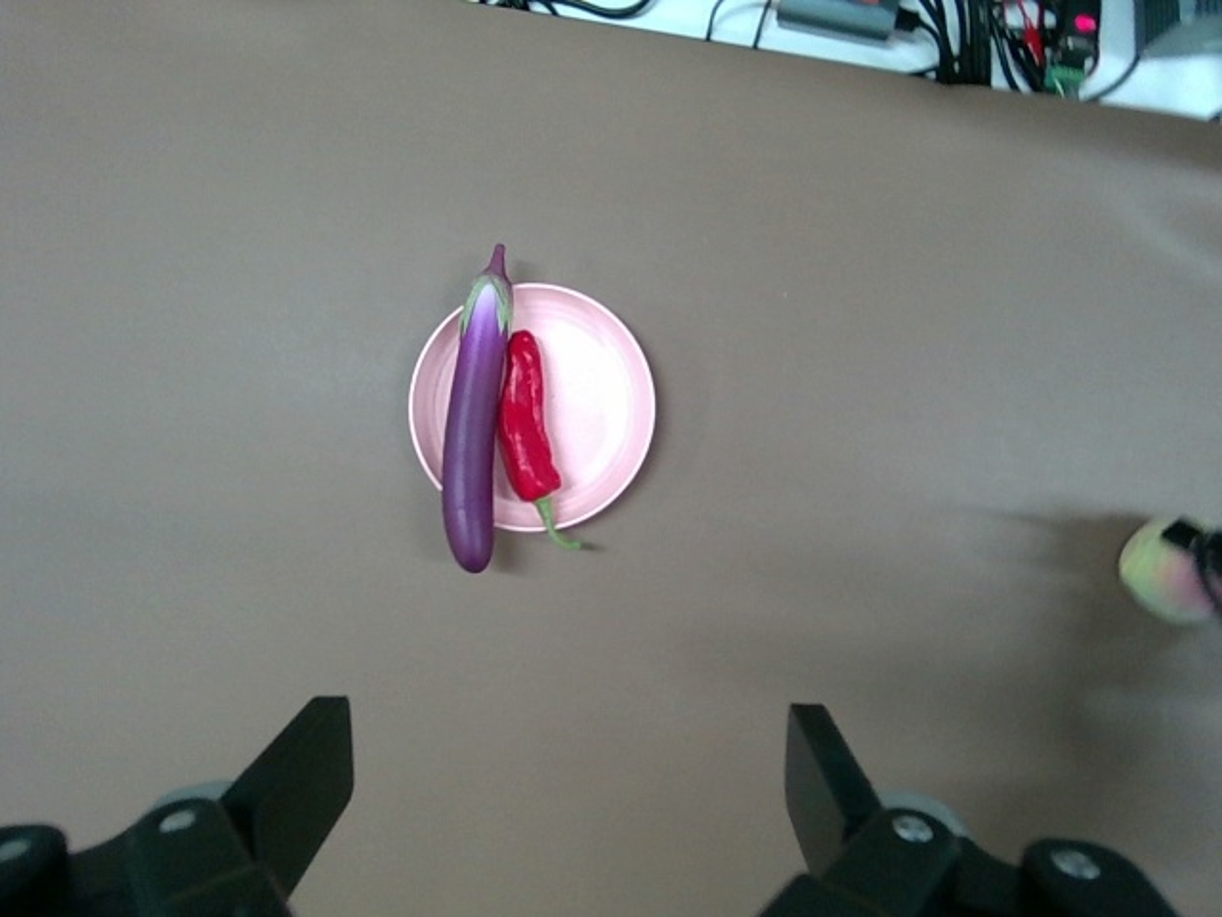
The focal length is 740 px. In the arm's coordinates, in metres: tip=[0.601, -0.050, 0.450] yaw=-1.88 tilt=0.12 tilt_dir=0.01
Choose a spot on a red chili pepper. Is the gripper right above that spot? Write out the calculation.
Red chili pepper: at (520, 425)
Where the gripper would land: (627, 556)
Gap right in the picture ≈ -0.080 m
Gap up in the picture ≈ 0.108 m
Picture right, in the arm's axes = (cos(yaw), sin(yaw)) = (cos(-1.88), sin(-1.88)) = (-0.304, -0.953)
Picture up, in the arm's axes = (-sin(yaw), cos(yaw)) = (0.953, -0.304)
Move = gap right * picture right + gap up * picture up = -0.080 * (-0.304, -0.953) + 0.108 * (0.953, -0.304) = (0.127, 0.043) m
Goal = tip + move = (0.601, -0.050) + (0.127, 0.043) = (0.728, -0.007) m
Distance to move = sqrt(0.127^2 + 0.043^2) = 0.134 m
Lined up (within 0.02 m)? 0.134 >= 0.02, so no
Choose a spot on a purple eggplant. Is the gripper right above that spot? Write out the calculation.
Purple eggplant: at (485, 323)
Where the gripper would land: (627, 556)
Gap right in the picture ≈ -0.100 m
Gap up in the picture ≈ 0.182 m
Picture right, in the arm's axes = (cos(yaw), sin(yaw)) = (cos(-1.88), sin(-1.88)) = (-0.304, -0.953)
Picture up, in the arm's axes = (-sin(yaw), cos(yaw)) = (0.953, -0.304)
Move = gap right * picture right + gap up * picture up = -0.100 * (-0.304, -0.953) + 0.182 * (0.953, -0.304) = (0.204, 0.040) m
Goal = tip + move = (0.601, -0.050) + (0.204, 0.040) = (0.805, -0.010) m
Distance to move = sqrt(0.204^2 + 0.040^2) = 0.208 m
Lined up (within 0.02 m)? 0.208 >= 0.02, so no
